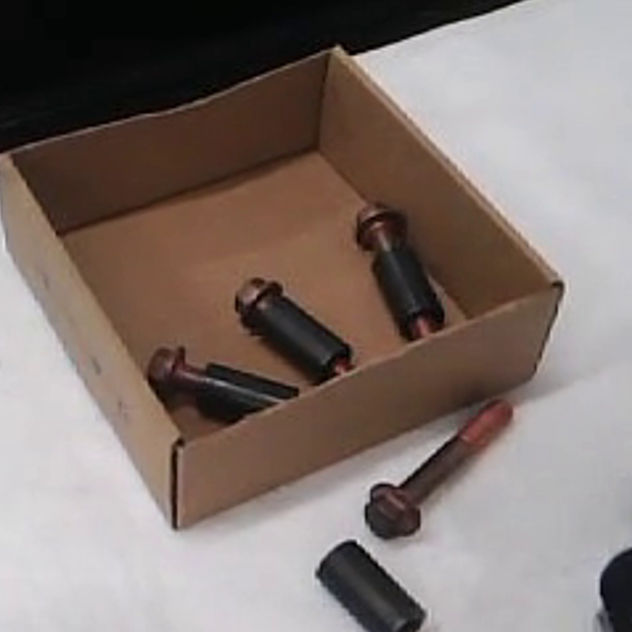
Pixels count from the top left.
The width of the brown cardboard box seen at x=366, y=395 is 16 centimeters.
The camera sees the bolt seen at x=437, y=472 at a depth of 44 centimeters.
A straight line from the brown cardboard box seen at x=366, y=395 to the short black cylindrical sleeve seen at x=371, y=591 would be 7 centimeters long.
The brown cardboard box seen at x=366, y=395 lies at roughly 43 centimeters from the camera.
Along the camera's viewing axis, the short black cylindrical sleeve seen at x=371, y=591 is 41 centimeters out.
